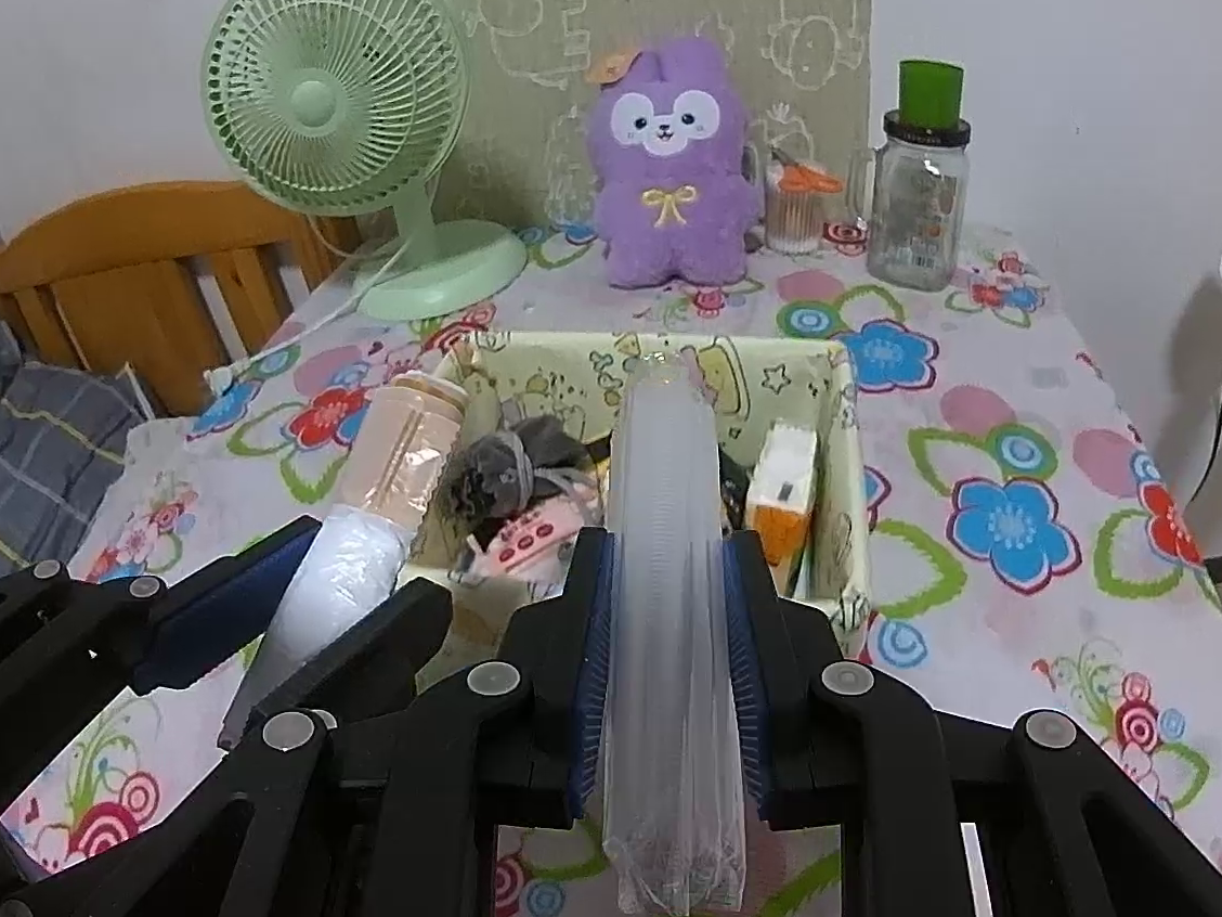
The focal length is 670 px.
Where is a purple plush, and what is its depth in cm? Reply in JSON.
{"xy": [679, 205], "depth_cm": 52.2}
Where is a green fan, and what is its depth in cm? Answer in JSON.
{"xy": [336, 67], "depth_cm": 37.9}
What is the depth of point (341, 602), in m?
0.12
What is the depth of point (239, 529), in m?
0.36
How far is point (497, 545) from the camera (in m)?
0.30
